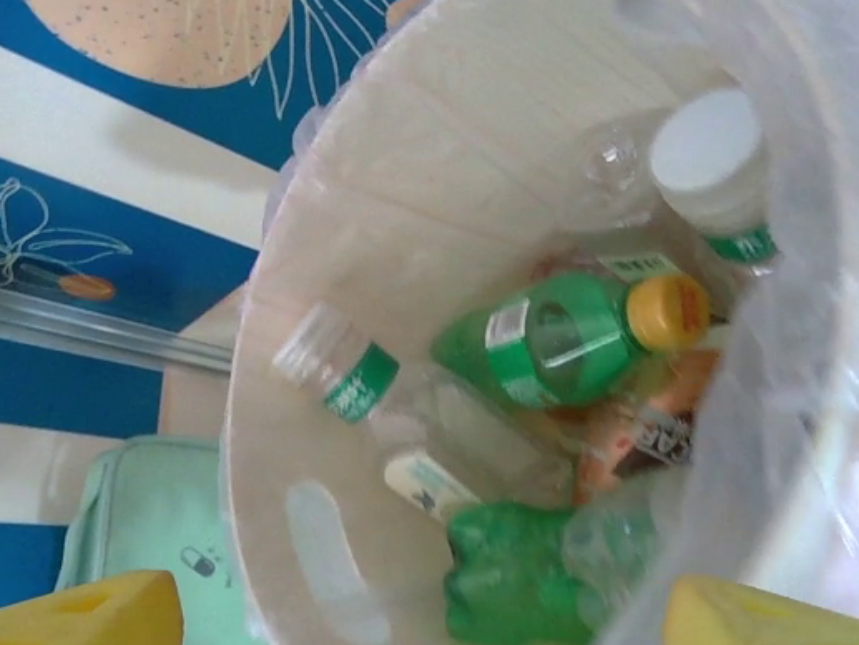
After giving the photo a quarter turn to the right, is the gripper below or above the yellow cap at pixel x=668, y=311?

above

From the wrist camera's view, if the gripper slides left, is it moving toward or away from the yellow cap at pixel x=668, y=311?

away from

